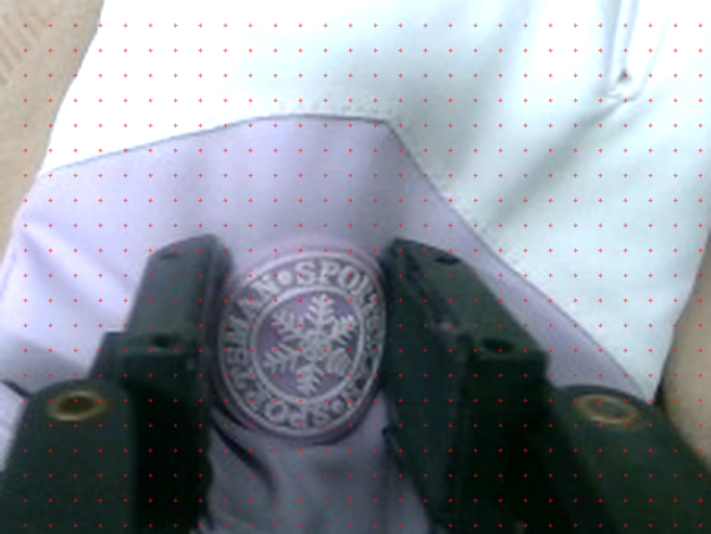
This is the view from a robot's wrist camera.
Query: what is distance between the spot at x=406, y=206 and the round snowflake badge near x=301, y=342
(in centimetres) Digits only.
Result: 2.5
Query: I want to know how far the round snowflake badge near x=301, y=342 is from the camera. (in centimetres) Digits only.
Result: 9.4
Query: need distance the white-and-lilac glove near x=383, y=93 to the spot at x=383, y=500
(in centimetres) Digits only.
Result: 5.6
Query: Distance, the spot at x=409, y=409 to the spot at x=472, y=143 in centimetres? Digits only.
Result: 3.9
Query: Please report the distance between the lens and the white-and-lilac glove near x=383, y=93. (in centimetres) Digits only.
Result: 9.9
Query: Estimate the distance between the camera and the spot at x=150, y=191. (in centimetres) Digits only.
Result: 9.5
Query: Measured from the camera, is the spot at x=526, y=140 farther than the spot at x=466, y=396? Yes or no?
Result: Yes
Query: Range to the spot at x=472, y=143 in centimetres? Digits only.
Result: 10.2
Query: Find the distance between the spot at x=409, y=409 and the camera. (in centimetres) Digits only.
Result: 8.8
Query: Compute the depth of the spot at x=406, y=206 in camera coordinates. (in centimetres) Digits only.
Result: 10.1
